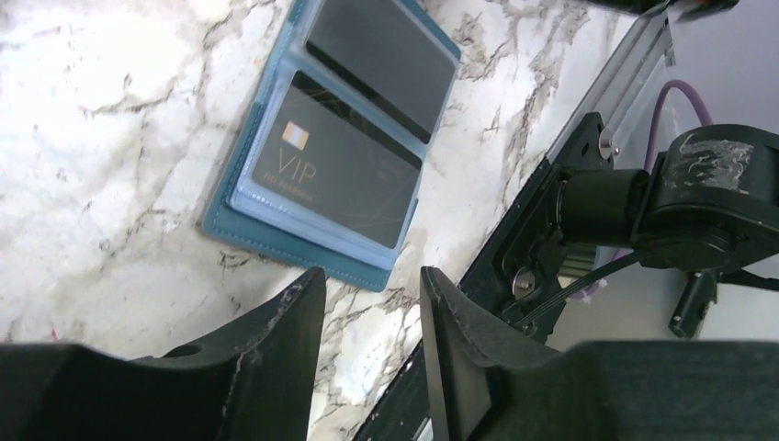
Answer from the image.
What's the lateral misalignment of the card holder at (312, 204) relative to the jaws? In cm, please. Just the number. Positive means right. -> -2.9
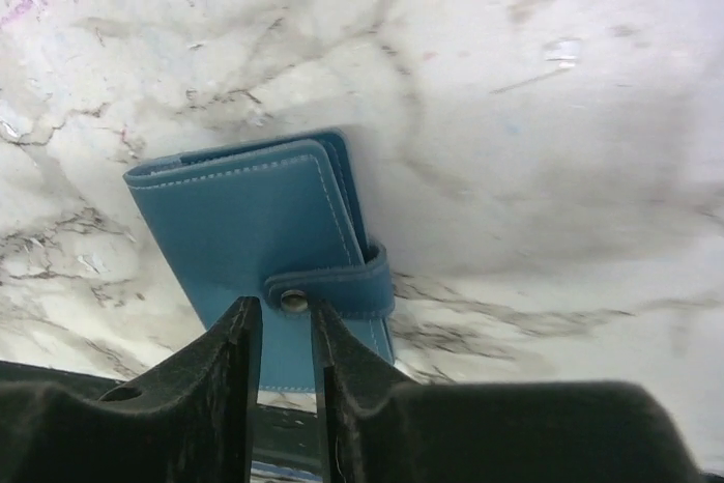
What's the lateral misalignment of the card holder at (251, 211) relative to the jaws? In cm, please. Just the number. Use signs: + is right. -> -1.0
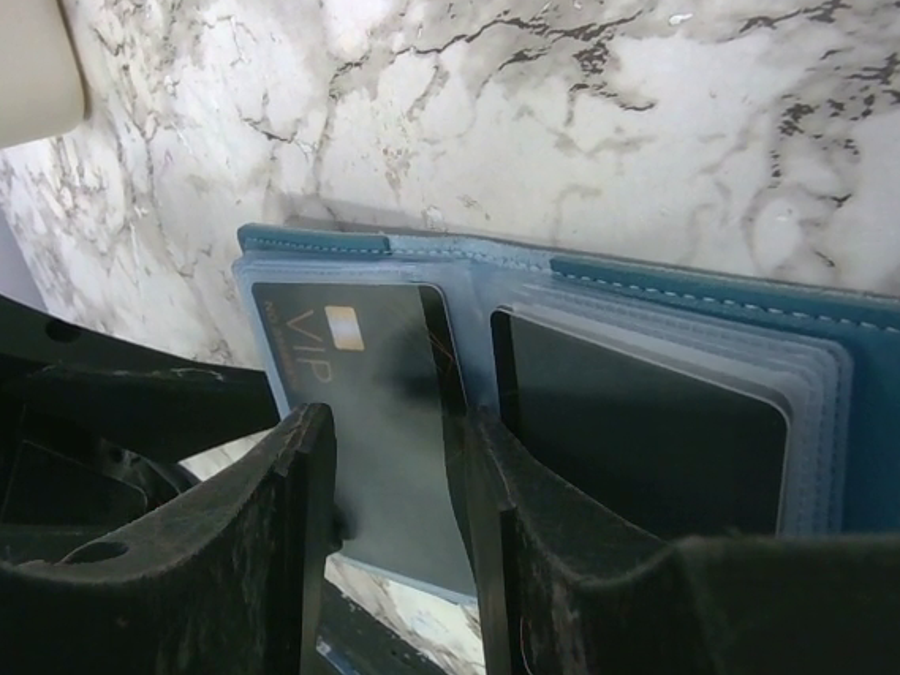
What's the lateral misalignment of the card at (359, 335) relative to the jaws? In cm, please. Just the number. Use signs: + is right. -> -0.9
